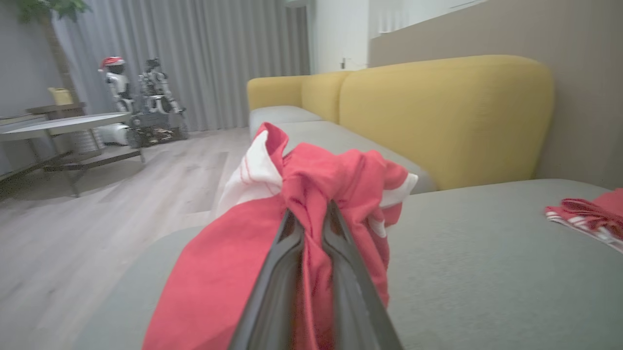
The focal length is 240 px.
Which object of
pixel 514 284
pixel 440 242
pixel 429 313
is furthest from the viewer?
pixel 440 242

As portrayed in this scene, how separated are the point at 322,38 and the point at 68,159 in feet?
10.080

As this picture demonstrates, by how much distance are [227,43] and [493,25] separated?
3.310 metres

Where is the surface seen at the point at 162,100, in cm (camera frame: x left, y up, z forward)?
(186.2, 105.5, 290.6)

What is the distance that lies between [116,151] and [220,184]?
1910 millimetres

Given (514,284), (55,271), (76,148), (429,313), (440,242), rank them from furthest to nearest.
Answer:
(76,148) > (55,271) > (440,242) > (514,284) > (429,313)

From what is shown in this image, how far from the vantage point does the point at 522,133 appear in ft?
2.210

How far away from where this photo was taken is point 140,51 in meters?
3.043

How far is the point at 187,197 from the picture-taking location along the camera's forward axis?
145.9 cm

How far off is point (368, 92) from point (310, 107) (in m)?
1.242

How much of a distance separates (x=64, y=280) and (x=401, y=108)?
1465mm

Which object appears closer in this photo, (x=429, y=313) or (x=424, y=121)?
(x=429, y=313)

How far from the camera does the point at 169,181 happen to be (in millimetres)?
1699

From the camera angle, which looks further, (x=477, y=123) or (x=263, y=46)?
(x=263, y=46)

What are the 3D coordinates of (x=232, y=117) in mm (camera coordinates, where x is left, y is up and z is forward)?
(1211, 1033, 3613)

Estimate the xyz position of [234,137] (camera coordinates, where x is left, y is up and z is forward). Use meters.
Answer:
(0.983, 0.608, 2.993)

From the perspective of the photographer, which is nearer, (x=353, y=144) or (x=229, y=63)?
(x=353, y=144)

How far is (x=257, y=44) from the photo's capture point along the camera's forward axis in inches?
130.65

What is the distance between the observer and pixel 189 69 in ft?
10.648

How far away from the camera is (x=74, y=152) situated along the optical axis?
8.435 ft

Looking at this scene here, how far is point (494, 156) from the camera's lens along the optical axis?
0.688m

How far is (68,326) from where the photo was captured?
66.6 centimetres

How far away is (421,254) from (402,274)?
2.13 inches
